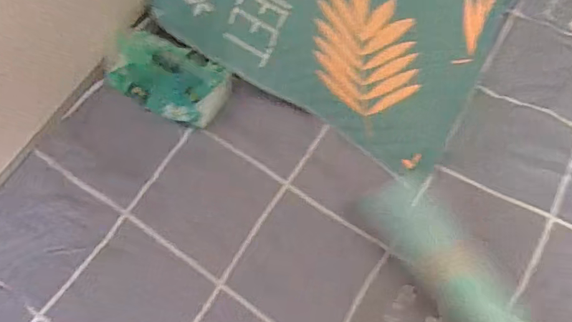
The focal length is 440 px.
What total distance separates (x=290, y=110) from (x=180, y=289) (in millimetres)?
286

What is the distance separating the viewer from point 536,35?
0.64m

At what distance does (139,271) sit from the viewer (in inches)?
23.96

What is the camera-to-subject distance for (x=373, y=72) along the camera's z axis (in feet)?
1.88

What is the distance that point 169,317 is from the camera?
60.7cm

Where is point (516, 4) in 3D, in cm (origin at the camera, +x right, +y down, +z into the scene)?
(35.9, -24.3, 65.1)

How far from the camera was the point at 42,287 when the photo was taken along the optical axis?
2.017ft

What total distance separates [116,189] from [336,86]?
13.36 inches

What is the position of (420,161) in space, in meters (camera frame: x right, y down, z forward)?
(0.182, 0.000, 0.582)

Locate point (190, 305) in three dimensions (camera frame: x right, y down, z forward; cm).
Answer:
(-12.6, 19.4, 61.5)

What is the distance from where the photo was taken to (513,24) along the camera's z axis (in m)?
0.65

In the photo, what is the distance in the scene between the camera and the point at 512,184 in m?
0.56

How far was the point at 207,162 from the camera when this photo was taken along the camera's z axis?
0.60 m

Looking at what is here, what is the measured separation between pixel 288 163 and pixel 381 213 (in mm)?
141

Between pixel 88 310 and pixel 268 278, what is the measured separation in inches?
8.89

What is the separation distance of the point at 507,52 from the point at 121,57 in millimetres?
562

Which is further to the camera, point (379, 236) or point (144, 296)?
point (144, 296)

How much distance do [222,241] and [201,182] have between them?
8.3cm

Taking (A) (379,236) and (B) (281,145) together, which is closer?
(A) (379,236)

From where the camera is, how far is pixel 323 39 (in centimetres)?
57.9
